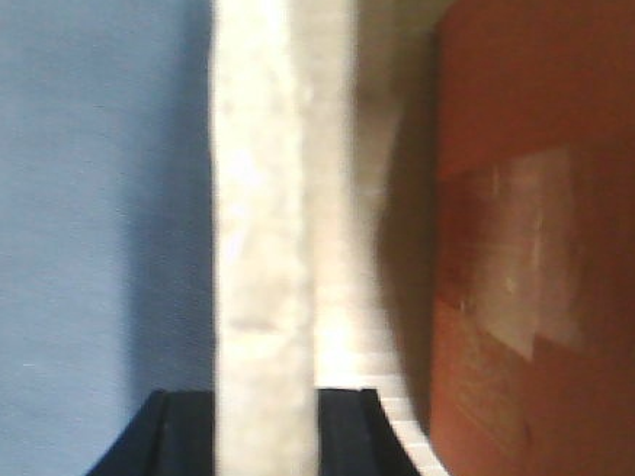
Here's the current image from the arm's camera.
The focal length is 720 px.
the point at column 265, row 411 z distance from camera	8.2 cm.
direct distance the point at column 410, row 22–the point at column 286, row 237	18.2 cm.
the point at column 377, row 447 camera depth	9.3 cm.
range to the point at column 286, row 237	8.1 cm.
